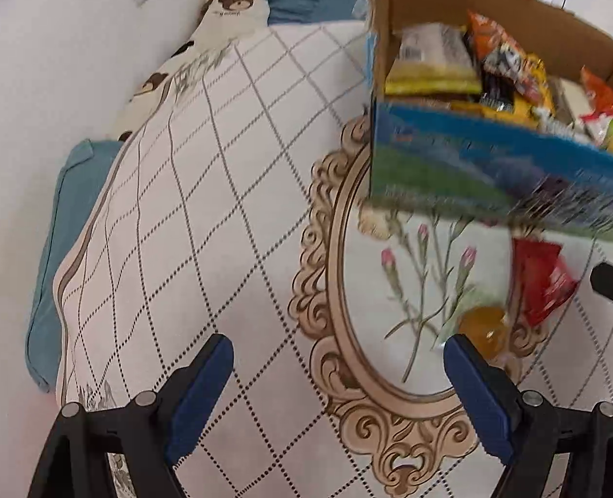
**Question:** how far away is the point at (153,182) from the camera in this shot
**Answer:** 29.8 cm

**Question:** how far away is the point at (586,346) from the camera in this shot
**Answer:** 15.5 cm

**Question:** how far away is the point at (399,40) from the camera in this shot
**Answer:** 23.6 cm

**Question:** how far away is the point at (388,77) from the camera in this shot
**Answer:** 24.1 cm

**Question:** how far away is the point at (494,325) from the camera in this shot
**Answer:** 18.1 cm

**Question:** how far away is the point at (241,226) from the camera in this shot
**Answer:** 25.5 cm

